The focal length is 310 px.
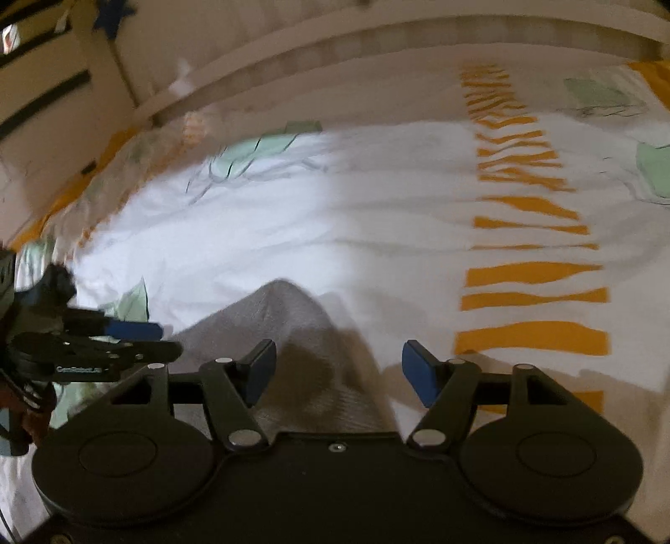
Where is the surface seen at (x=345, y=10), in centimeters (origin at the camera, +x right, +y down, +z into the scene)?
(1.6, -62.7, 53.7)

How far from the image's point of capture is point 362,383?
0.17 meters

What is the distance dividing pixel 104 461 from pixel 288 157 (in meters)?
0.42

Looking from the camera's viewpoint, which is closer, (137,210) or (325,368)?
(325,368)

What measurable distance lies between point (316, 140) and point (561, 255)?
363 mm

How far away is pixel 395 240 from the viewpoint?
0.24 meters

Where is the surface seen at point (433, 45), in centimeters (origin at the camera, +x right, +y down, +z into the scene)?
(21.8, -53.1, 54.9)

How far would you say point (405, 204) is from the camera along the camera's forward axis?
262 millimetres

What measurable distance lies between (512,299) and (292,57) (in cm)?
83.8

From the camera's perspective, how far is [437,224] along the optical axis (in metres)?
0.23

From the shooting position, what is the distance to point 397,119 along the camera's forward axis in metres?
0.41

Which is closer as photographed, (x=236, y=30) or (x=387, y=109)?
(x=387, y=109)

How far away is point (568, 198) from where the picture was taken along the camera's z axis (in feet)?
0.68

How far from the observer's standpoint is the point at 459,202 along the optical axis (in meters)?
0.24

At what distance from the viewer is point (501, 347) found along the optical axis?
0.15m

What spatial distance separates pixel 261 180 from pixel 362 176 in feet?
0.46

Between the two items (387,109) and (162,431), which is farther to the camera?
(387,109)

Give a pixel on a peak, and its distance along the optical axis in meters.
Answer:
[293, 318], 0.193 meters
